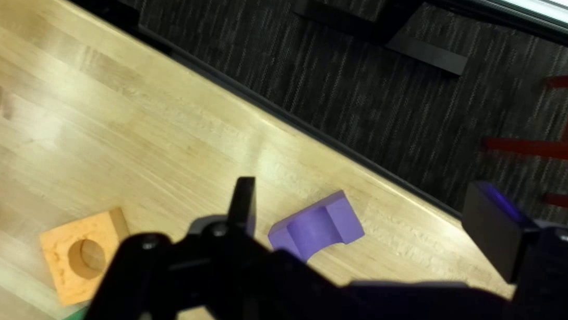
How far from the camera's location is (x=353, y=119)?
1.348 m

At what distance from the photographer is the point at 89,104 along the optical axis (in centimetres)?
38.0

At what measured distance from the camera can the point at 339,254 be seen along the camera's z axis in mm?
364

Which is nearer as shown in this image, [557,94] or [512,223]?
[512,223]

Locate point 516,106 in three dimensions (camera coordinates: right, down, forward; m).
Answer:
(0.787, -0.182, 1.274)

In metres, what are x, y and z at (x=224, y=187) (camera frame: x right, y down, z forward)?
(-0.058, 0.027, 0.372)

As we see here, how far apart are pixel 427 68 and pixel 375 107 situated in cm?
22.0

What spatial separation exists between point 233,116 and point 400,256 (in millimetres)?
206

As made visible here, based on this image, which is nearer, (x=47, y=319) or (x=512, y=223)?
(x=512, y=223)

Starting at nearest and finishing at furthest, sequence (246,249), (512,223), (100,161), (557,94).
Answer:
(246,249), (512,223), (100,161), (557,94)

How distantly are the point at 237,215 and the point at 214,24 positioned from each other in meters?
1.341

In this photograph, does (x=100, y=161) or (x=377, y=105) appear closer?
(x=100, y=161)

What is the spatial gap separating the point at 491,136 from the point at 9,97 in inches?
52.57

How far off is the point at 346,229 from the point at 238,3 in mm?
1190

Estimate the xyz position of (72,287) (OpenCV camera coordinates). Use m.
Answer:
(-0.201, 0.122, 0.372)

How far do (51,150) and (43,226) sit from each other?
79mm

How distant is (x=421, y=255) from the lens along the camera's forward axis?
35.6 cm

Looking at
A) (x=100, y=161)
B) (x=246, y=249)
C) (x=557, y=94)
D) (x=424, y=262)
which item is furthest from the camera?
(x=557, y=94)

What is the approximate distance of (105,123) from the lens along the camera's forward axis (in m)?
0.380

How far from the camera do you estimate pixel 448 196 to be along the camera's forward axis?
1334 mm

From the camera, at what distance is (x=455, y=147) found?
1.311 meters

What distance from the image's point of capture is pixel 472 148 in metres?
1.304

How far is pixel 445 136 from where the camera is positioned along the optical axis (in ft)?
4.302
